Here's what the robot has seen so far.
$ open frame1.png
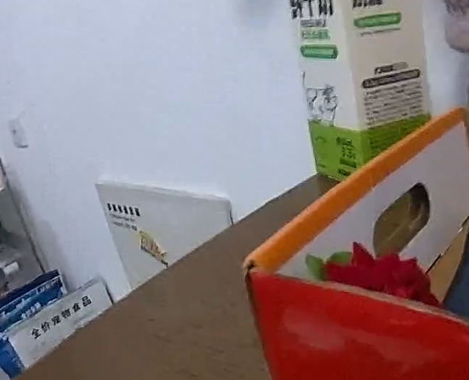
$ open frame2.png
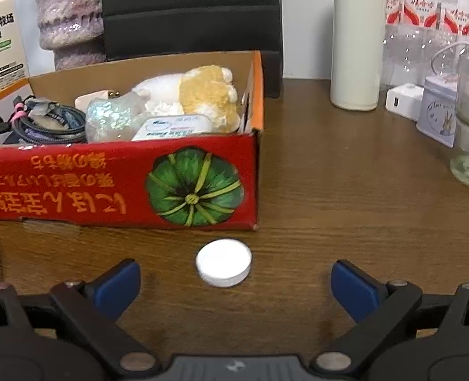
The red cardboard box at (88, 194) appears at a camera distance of 20.2 cm.
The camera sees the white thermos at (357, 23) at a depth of 32.4 cm.
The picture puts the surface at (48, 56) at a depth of 56.2 cm.
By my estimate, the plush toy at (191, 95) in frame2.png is 30.7 cm from the camera.
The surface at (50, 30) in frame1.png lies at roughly 106.1 cm from the camera.
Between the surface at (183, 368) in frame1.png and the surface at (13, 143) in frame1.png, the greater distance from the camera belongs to the surface at (13, 143) in frame1.png.
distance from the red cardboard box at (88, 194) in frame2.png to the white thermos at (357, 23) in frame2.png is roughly 32.5 cm
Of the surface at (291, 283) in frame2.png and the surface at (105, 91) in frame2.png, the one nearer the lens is the surface at (291, 283) in frame2.png.
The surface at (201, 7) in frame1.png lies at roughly 74.9 cm from the camera.
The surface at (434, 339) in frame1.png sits 13.0 cm from the camera.
